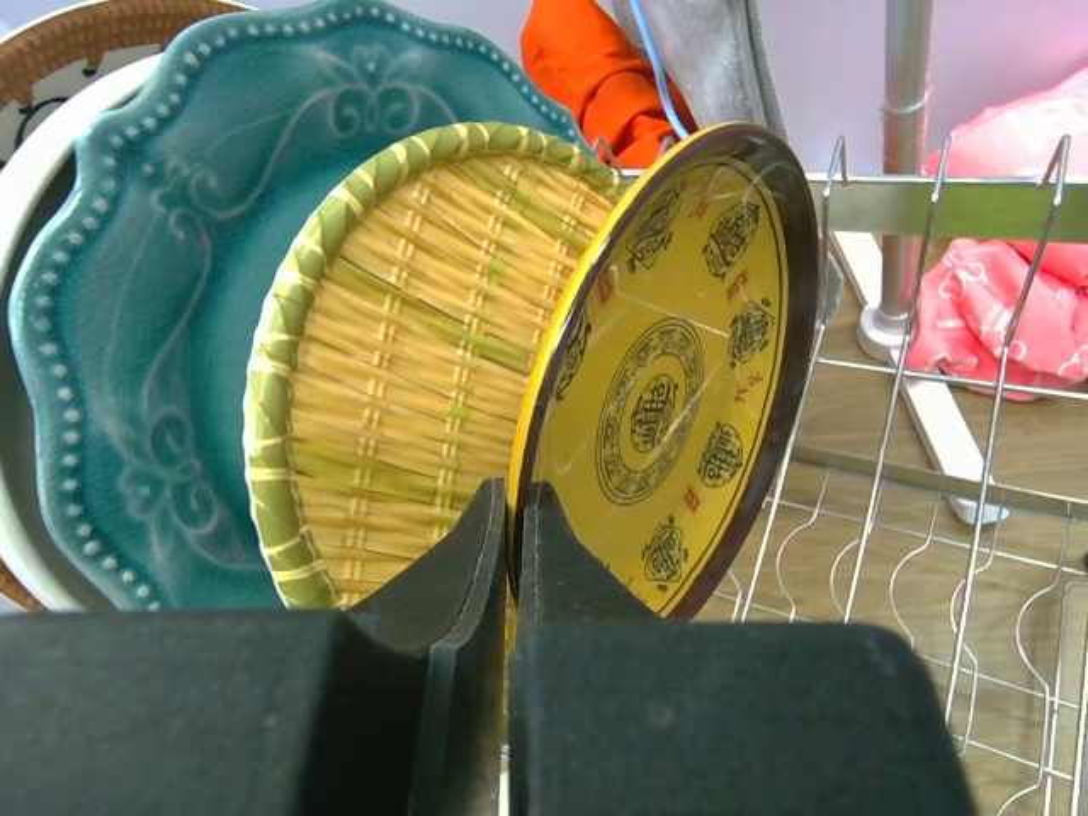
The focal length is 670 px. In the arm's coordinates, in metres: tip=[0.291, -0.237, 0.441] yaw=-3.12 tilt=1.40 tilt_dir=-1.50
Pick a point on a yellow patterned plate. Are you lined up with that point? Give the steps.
Yellow patterned plate: at (658, 408)
Spot straight below the gripper: (721, 708)
Error right in the picture ≈ 0.027 m, ignoring height (the point only appears left of the landing spot because of the viewpoint)
Error up in the picture ≈ 0.042 m
Picture right, in the arm's axes = (cos(yaw), sin(yaw)) = (cos(-3.12), sin(-3.12)) = (-1.000, -0.022)
Picture up, in the arm's axes = (-sin(yaw), cos(yaw)) = (0.022, -1.000)
Move = error right * picture right + error up * picture up = 0.027 * (-1.000, -0.022) + 0.042 * (0.022, -1.000) = (-0.026, -0.043) m
Goal = tip + move = (0.291, -0.237) + (-0.026, -0.043) = (0.265, -0.280) m
Length of the move = sqrt((-0.026)^2 + (-0.043)^2) = 0.050 m
Lined up (within 0.02 m)? 0.050 >= 0.02, so no
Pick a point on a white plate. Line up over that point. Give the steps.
White plate: at (39, 174)
Spot straight below the gripper: (721, 708)
Error right in the picture ≈ -0.075 m
Error up in the picture ≈ 0.050 m
Picture right, in the arm's axes = (cos(yaw), sin(yaw)) = (cos(-3.12), sin(-3.12)) = (-1.000, -0.022)
Picture up, in the arm's axes = (-sin(yaw), cos(yaw)) = (0.022, -1.000)
Move = error right * picture right + error up * picture up = -0.075 * (-1.000, -0.022) + 0.050 * (0.022, -1.000) = (0.076, -0.048) m
Goal = tip + move = (0.291, -0.237) + (0.076, -0.048) = (0.367, -0.285) m
Length of the move = sqrt(0.076^2 + (-0.048)^2) = 0.090 m
Lined up to begin with (within 0.02 m)? 0.090 >= 0.02, so no
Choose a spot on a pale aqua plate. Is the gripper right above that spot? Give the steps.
Pale aqua plate: at (141, 284)
Spot straight below the gripper: (721, 708)
Error right in the picture ≈ -0.068 m
Error up in the picture ≈ 0.038 m
Picture right, in the arm's axes = (cos(yaw), sin(yaw)) = (cos(-3.12), sin(-3.12)) = (-1.000, -0.022)
Picture up, in the arm's axes = (-sin(yaw), cos(yaw)) = (0.022, -1.000)
Move = error right * picture right + error up * picture up = -0.068 * (-1.000, -0.022) + 0.038 * (0.022, -1.000) = (0.069, -0.037) m
Goal = tip + move = (0.291, -0.237) + (0.069, -0.037) = (0.360, -0.274) m
Length of the move = sqrt(0.069^2 + (-0.037)^2) = 0.078 m
Lined up (within 0.02 m)? 0.078 >= 0.02, so no
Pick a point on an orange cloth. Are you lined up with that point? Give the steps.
Orange cloth: at (580, 58)
Spot straight below the gripper: (721, 708)
Error right in the picture ≈ -0.003 m
Error up in the picture ≈ 0.306 m
Picture right, in the arm's axes = (cos(yaw), sin(yaw)) = (cos(-3.12), sin(-3.12)) = (-1.000, -0.022)
Picture up, in the arm's axes = (-sin(yaw), cos(yaw)) = (0.022, -1.000)
Move = error right * picture right + error up * picture up = -0.003 * (-1.000, -0.022) + 0.306 * (0.022, -1.000) = (0.010, -0.306) m
Goal = tip + move = (0.291, -0.237) + (0.010, -0.306) = (0.301, -0.543) m
Length of the move = sqrt(0.010^2 + (-0.306)^2) = 0.306 m
Lined up (within 0.02 m)? 0.306 >= 0.02, so no
